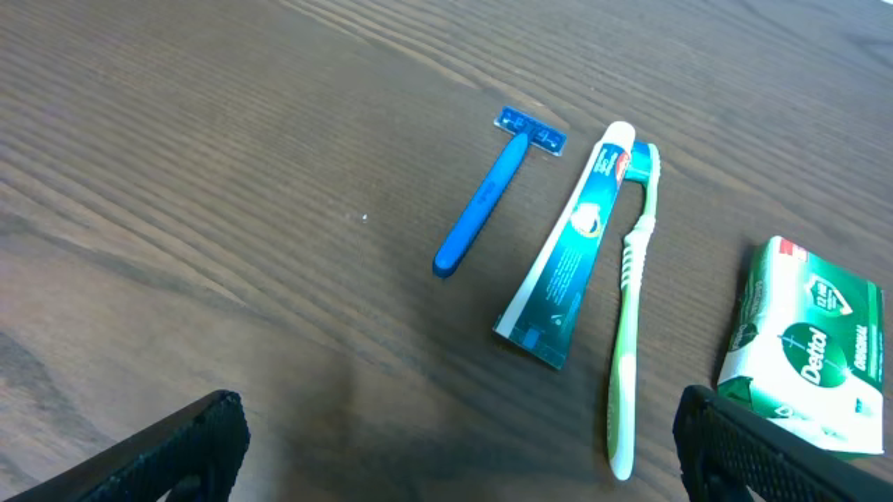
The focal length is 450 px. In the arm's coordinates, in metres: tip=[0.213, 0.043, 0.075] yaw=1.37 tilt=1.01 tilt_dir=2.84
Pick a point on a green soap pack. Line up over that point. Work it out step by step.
Green soap pack: pixel (808, 342)
Spot straight below the gripper: (406, 462)
Offset right in the image: about 0.164 m
Offset up in the image: about 0.047 m
Image right, in the arm's axes = (cos(yaw), sin(yaw)) = (cos(1.37), sin(1.37)) = (0.199, 0.980)
Image up, in the arm's axes = (-sin(yaw), cos(yaw)) = (-0.980, 0.199)
Move = offset right * image right + offset up * image up = 0.164 * (0.199, 0.980) + 0.047 * (-0.980, 0.199) = (-0.013, 0.170) m
Goal = tip + move = (0.213, 0.043) + (-0.013, 0.170) = (0.200, 0.213) m
Length of the move = sqrt((-0.013)^2 + 0.170^2) = 0.170 m
Lined up before moving (within 0.02 m)? 0.170 >= 0.02, so no
